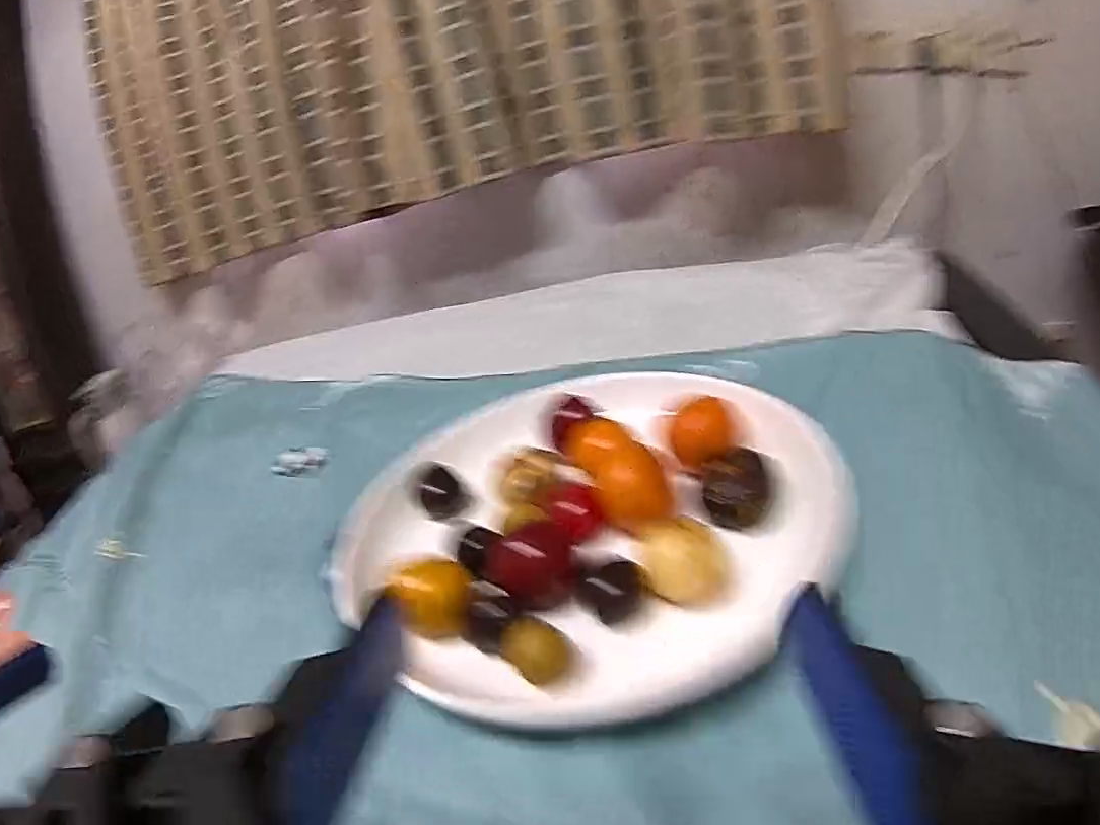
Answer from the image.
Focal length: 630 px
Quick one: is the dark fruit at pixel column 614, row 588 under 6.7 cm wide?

yes

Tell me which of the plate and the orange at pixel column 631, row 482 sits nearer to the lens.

the plate

